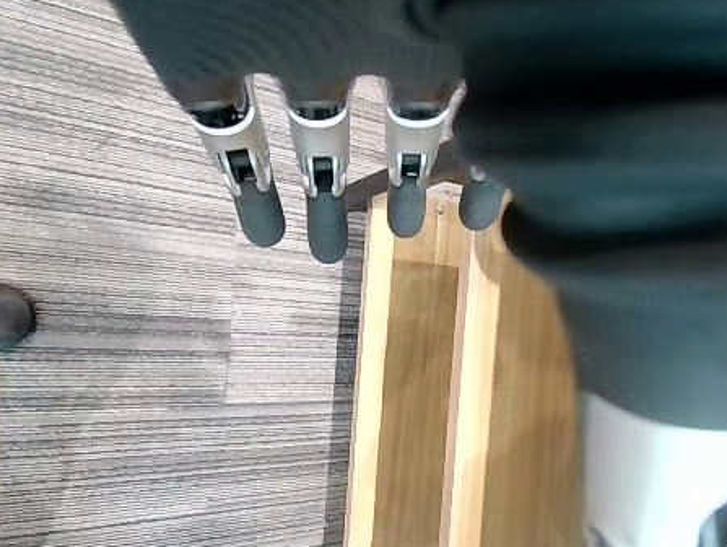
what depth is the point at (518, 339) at 38.5 centimeters
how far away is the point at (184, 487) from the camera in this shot 53.2 centimeters
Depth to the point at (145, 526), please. 51.2 centimeters
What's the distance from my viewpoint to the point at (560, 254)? 6.3 centimeters
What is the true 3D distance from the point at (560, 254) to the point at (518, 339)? 34.0 centimeters
